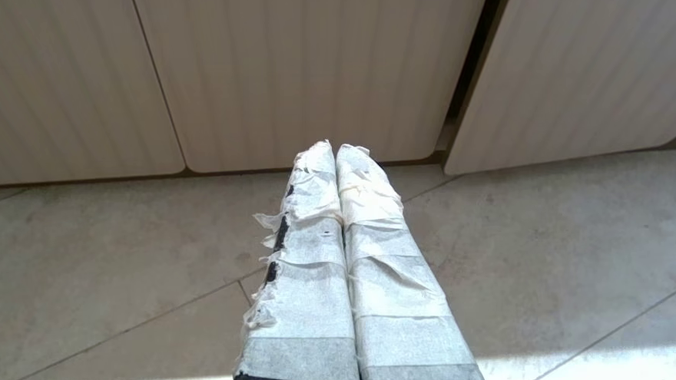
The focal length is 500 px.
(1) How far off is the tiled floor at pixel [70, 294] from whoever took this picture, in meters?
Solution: 0.752m or so.
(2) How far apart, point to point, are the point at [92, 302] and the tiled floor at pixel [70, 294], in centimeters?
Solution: It's about 4.2cm.
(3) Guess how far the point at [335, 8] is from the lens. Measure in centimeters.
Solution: 61.0cm or so.
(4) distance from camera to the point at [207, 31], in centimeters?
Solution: The depth is 60.7cm.
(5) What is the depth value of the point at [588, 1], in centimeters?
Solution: About 65.3cm.
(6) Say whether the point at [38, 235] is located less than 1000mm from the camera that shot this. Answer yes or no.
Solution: Yes.
